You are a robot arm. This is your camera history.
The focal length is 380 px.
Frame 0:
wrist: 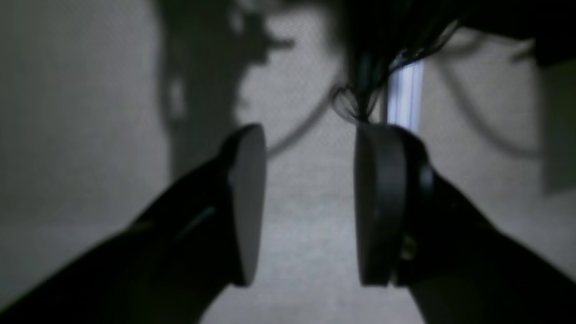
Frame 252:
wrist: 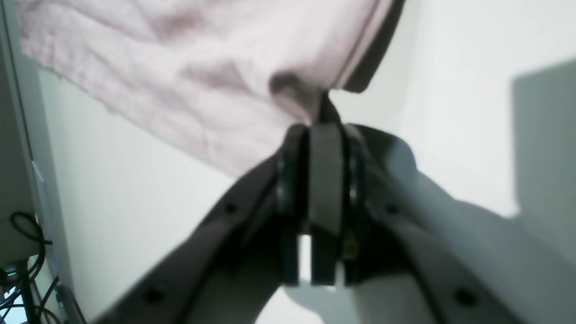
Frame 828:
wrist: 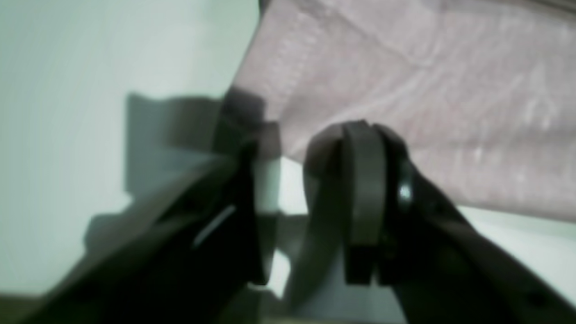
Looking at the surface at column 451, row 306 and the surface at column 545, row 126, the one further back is the surface at column 545, row 126.
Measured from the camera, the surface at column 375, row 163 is 8.8 cm away.
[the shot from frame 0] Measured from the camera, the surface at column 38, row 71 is 20.0 cm away.
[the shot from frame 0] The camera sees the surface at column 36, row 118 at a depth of 20.8 cm.
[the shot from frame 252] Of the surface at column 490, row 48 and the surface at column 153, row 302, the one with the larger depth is the surface at column 490, row 48.
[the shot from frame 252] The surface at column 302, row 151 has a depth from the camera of 10.5 cm.
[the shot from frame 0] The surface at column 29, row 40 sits 19.5 cm from the camera.
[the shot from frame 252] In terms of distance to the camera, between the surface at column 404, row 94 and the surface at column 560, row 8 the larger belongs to the surface at column 404, row 94.
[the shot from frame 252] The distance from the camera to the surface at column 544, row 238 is 8.9 cm.
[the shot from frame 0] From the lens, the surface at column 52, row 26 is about 19.2 cm away.
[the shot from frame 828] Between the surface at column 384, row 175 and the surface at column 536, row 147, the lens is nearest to the surface at column 384, row 175.
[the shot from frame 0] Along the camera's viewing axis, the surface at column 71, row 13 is 18.9 cm out.
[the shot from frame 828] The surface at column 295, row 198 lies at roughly 12.7 cm from the camera.
